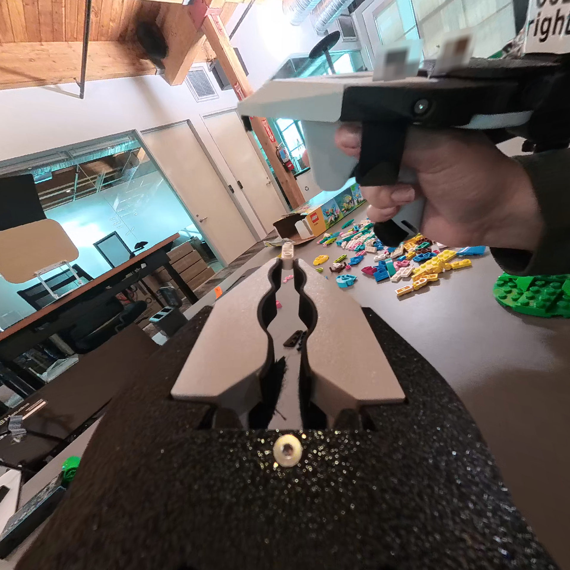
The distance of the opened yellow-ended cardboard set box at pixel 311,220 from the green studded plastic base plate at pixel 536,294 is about 45.8cm.
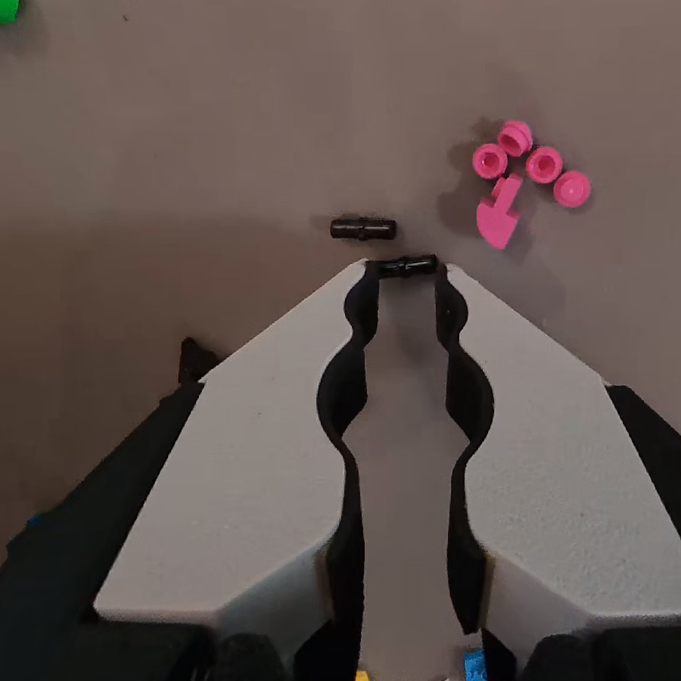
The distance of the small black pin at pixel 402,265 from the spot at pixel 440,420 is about 4.8cm.
